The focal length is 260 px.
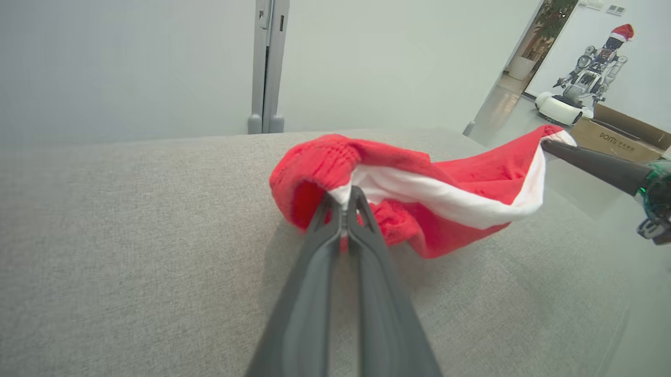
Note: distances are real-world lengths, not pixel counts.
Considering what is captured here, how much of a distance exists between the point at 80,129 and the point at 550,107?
3614 millimetres

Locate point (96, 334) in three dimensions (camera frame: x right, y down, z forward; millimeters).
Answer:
(-157, 102, 157)

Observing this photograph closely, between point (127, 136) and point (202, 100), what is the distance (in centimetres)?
20.0

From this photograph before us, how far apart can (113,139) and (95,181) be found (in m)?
0.46

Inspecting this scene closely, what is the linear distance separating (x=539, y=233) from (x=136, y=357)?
1.610 feet

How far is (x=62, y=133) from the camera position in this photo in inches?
21.27

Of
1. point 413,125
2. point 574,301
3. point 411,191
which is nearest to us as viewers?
point 411,191

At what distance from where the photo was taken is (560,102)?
101.07 inches

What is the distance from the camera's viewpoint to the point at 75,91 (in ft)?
1.67

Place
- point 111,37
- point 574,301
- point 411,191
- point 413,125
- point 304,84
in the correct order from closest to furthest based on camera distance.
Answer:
point 411,191 < point 574,301 < point 111,37 < point 304,84 < point 413,125

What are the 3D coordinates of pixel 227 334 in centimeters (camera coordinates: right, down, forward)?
(-7.7, 11.0, 17.7)

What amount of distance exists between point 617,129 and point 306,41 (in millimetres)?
2265

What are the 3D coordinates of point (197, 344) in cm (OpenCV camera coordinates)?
(-9.4, 11.3, 16.8)

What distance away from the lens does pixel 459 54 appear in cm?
96.9

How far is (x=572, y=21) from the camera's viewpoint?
2.75 m

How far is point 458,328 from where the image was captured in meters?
0.23

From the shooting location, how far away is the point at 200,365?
0.525 ft

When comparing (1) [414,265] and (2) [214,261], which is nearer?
(2) [214,261]

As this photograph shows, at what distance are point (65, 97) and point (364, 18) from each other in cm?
74.4

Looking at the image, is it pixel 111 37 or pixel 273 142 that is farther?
pixel 111 37

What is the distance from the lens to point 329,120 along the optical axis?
0.89 meters

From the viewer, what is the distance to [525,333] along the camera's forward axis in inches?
9.61

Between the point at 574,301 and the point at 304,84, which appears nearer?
the point at 574,301
